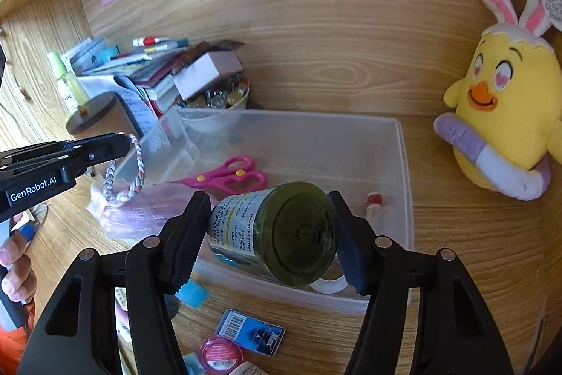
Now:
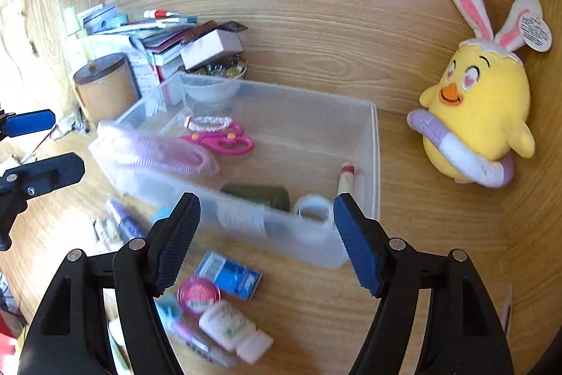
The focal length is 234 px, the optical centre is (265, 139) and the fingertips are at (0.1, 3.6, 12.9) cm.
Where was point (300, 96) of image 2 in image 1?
[312, 119]
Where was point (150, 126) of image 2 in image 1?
[154, 166]
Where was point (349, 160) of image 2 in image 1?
[376, 187]
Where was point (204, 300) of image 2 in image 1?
[227, 360]
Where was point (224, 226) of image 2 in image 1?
[241, 277]
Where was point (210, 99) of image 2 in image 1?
[214, 129]
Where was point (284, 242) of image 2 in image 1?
[305, 289]
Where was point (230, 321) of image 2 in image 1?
out of view
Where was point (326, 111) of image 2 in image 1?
[344, 133]
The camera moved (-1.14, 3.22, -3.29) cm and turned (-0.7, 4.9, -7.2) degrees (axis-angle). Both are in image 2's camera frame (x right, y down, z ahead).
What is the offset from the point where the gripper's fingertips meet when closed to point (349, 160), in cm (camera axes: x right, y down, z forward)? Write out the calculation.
Same point in image 1: (376, 187)
Lens distortion: too large to triangulate
Depth ~ 26.3 cm
Right of the camera ~ 10.0 cm
Down from the camera ~ 2.5 cm
From the fingertips = (right, down, depth) - fingertips = (10.0, 2.5, 26.3) - (0.1, 3.6, 12.9) = (9.9, -1.1, 13.4) cm
Between the fingers? no
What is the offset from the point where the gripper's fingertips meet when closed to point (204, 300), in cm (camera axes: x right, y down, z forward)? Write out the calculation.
Same point in image 1: (227, 360)
Lens distortion: too large to triangulate
Depth ~ 14.4 cm
Right of the camera ~ -4.7 cm
Down from the camera ~ 12.4 cm
From the fingertips = (right, down, depth) - fingertips = (-4.7, 12.4, 14.4) - (0.1, 3.6, 12.9) = (-4.8, 8.8, 1.5) cm
Between the fingers? no
